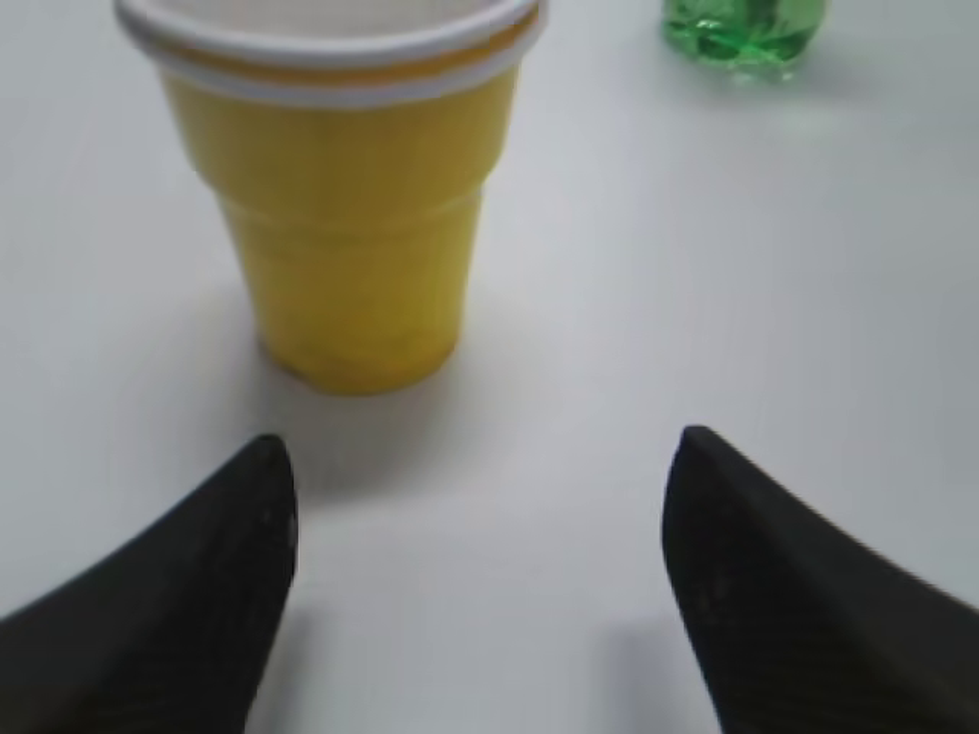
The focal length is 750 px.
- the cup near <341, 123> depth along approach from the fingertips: 1.0 cm
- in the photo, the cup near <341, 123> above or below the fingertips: above
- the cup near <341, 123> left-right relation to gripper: left
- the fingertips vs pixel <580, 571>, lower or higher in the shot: higher
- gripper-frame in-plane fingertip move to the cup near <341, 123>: 2.0 cm to the left, 5.7 cm up
